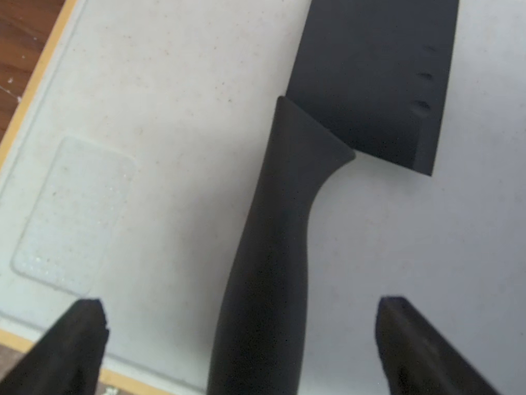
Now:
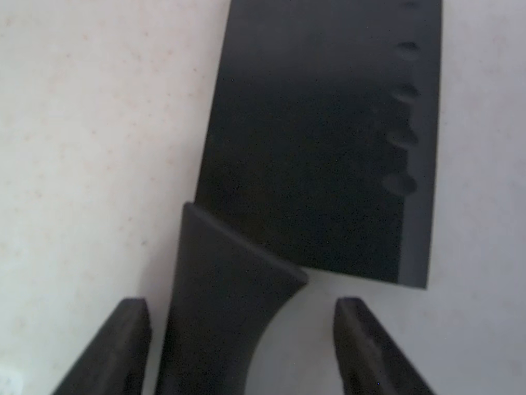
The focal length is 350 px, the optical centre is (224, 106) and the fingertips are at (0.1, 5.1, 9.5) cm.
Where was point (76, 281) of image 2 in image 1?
[181, 113]
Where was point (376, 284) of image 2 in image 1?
[397, 166]
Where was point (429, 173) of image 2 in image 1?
[440, 106]
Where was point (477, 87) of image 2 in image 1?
[469, 57]
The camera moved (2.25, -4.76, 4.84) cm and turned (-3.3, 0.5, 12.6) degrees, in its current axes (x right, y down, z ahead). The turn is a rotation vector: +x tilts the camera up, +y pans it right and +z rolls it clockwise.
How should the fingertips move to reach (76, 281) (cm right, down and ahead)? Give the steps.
Same point in image 1: (181, 113)
Lens distortion: small
With the camera's turn undone = (181, 113) rotated by (3.3, -0.5, -12.6) degrees = (178, 103)
Disparity in y = 103 - 281 = -178 px
Pixels from centre = 103 - 106 = -3 px
Depth = (focal length · move down - pixels from centre · move ahead) / disparity = (350 · (-4.76) - (-3) · 4.84) / (-178) = (-1666 - (-14.52)) / (-178) = -1651.48 / (-178) = 9.3 cm
Right of the camera ≈ -4.0 cm
Down from the camera ≈ 4.4 cm
Offset = (right, down, depth) - fingertips = (-4.0, 4.4, 9.3) - (0.1, 5.1, 9.5) = (-4.1, -0.7, -0.2) cm
Between the fingers? maybe
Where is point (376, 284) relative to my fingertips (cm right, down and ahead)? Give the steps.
Same point in image 1: (397, 166)
Lens distortion: small
With the camera's turn undone = (397, 166) rotated by (3.3, -0.5, -12.6) degrees = (399, 107)
Disparity in y = 107 - 284 = -177 px
Pixels from centre = 107 - 106 = 1 px
Depth = (focal length · move down - pixels from centre · move ahead) / disparity = (350 · (-4.76) - 1 · 4.84) / (-177) = (-1666 - 4.84) / (-177) = -1670.84 / (-177) = 9.4 cm
Right of the camera ≈ 4.1 cm
Down from the camera ≈ 4.5 cm
Offset = (right, down, depth) - fingertips = (4.1, 4.5, 9.4) - (0.1, 5.1, 9.5) = (4.0, -0.6, -0.1) cm
Between the fingers? maybe
